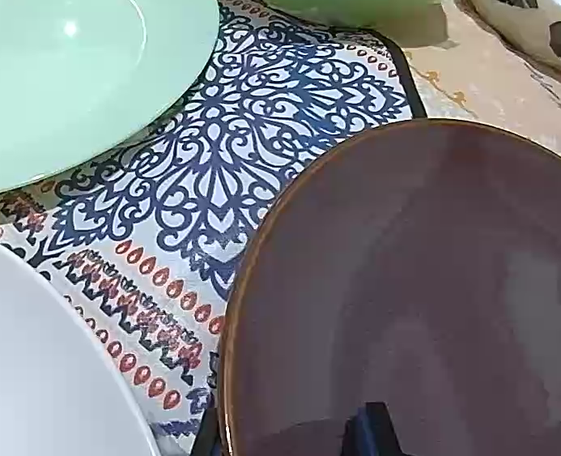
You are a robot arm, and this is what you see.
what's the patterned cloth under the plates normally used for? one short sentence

it's normally used to cover and protect a table.

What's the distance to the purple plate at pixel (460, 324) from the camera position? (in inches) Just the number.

5.5

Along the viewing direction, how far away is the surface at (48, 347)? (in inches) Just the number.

4.2

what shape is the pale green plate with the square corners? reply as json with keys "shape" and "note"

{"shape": "round", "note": "the pale green plate has a curved edge, not square corners"}

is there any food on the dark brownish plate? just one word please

no

